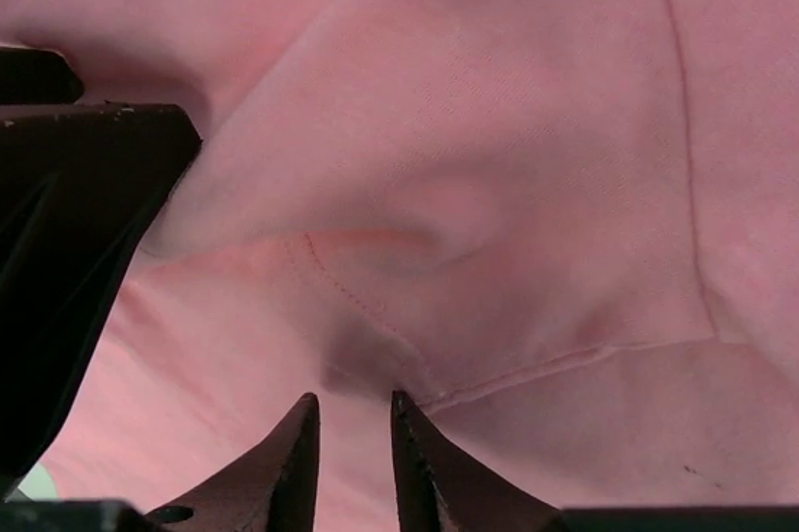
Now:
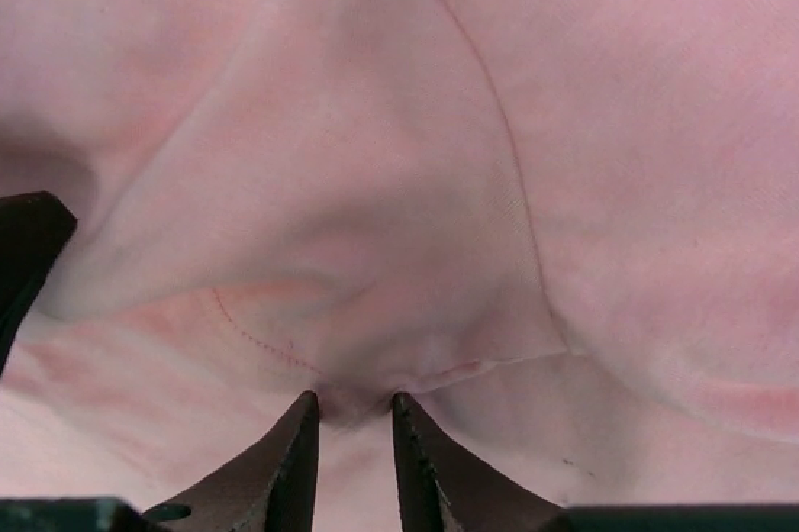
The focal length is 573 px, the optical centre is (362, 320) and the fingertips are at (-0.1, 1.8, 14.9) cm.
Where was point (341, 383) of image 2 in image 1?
[430, 358]
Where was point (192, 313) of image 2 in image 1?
[279, 260]
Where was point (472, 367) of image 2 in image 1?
[588, 352]
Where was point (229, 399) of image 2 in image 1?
[307, 359]
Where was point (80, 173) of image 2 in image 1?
[189, 94]
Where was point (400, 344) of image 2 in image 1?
[509, 317]
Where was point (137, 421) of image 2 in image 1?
[210, 373]
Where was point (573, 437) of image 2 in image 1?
[702, 441]
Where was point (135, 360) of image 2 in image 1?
[213, 306]
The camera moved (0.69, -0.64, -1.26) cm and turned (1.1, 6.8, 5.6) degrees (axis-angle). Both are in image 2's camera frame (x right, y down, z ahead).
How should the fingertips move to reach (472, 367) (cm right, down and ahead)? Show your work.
Match in image 1: (588, 352)
Lens distortion: small
Corrected for the turn = (588, 352) rotated by (-1.1, -6.8, -5.6) degrees = (515, 343)
Parallax in x = 515 - 472 = 43 px
Pixels from centre = 515 - 362 = 153 px
Depth = (focal length × move right - pixels from centre × move ahead) / parallax = (573 × 0.69 - 153 × (-1.26)) / 43 = (395.37 - (-192.78)) / 43 = 588.15 / 43 = 13.7 cm
Right of the camera = (x - centre x) × depth / focal length = (472 - 362) × 13.7 / 573 = 2.6 cm
Down from the camera = (y - centre y) × depth / focal length = (367 - 320) × 13.7 / 573 = 1.1 cm
Offset = (right, down, depth) - fingertips = (2.6, 1.1, 13.7) - (-0.1, 1.8, 14.9) = (2.7, -0.7, -1.2) cm
Would the fingertips close on that exact spot? maybe
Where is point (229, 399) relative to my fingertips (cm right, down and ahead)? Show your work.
Match in image 1: (307, 359)
Lens distortion: small
Corrected for the turn = (307, 359) rotated by (-1.1, -6.8, -5.6) degrees = (242, 380)
Parallax in y = 380 - 399 = -19 px
Pixels from centre = 380 - 320 = 60 px
Depth = (focal length × move down - pixels from centre × move ahead) / parallax = (573 × (-0.64) - 60 × (-1.26)) / (-19) = (-366.72 - (-75.6)) / (-19) = -291.12 / (-19) = 15.3 cm
Right of the camera = (x - centre x) × depth / focal length = (229 - 362) × 15.3 / 573 = -3.6 cm
Down from the camera = (y - centre y) × depth / focal length = (399 - 320) × 15.3 / 573 = 2.1 cm
Offset = (right, down, depth) - fingertips = (-3.6, 2.1, 15.3) - (-0.1, 1.8, 14.9) = (-3.5, 0.3, 0.4) cm
Would the fingertips close on that exact spot? maybe
